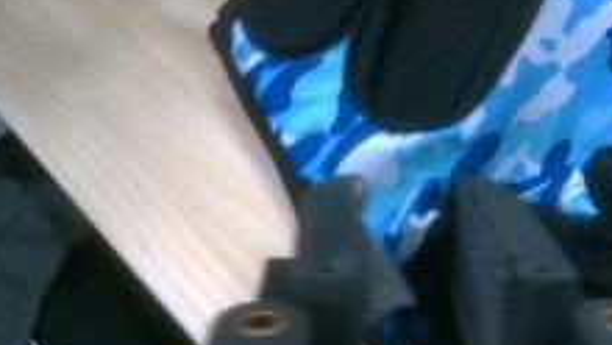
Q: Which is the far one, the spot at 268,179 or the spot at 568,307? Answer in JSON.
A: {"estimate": "spot at 268,179"}
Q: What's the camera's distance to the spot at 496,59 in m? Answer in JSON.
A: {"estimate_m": 0.118}
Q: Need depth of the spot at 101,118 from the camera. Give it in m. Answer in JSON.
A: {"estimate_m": 0.184}
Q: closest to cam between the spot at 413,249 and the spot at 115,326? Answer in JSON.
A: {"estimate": "spot at 413,249"}
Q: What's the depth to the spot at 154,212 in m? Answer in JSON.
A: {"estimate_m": 0.162}
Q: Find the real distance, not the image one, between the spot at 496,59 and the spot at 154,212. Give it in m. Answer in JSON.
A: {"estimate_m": 0.095}
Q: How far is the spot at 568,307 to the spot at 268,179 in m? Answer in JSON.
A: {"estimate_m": 0.097}
